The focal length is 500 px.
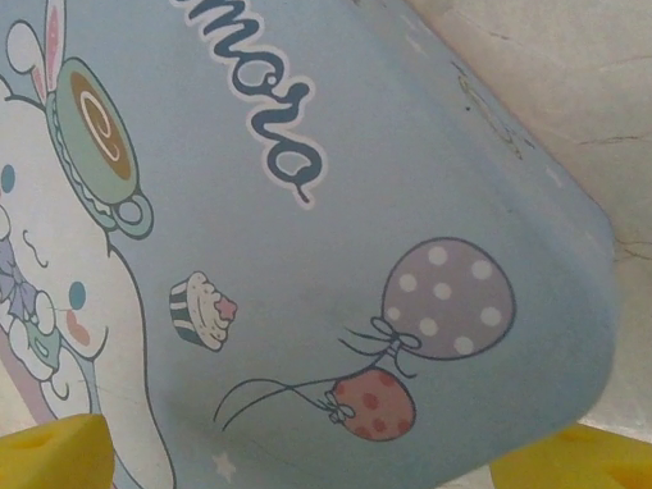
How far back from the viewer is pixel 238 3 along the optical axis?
7.3 cm

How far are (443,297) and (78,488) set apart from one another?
0.216 feet

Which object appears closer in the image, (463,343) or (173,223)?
(463,343)

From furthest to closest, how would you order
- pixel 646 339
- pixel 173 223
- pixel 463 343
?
1. pixel 646 339
2. pixel 173 223
3. pixel 463 343

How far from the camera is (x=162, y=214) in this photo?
8.9 cm

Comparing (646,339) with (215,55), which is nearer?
(215,55)

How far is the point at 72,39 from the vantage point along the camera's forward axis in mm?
91

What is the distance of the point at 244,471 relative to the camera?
92mm

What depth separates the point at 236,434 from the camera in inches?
3.57

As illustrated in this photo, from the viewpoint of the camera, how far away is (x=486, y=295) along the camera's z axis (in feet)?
0.212

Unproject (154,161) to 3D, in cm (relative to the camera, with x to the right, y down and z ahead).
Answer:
(-3.0, -1.5, 8.7)

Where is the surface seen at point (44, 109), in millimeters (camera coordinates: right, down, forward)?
(-59, -28, 101)

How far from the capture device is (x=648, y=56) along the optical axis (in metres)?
0.112

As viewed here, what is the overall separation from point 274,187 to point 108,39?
0.140 ft

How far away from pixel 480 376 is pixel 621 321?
0.075 meters

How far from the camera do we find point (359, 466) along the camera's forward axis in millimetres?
79

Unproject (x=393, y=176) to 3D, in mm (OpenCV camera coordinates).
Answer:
(9, -9, 67)

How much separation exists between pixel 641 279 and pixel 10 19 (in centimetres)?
15.0

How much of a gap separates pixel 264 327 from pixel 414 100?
1.65 inches

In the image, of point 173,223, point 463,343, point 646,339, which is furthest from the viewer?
point 646,339

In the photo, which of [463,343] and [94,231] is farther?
[94,231]

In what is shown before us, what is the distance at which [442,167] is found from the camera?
0.065m
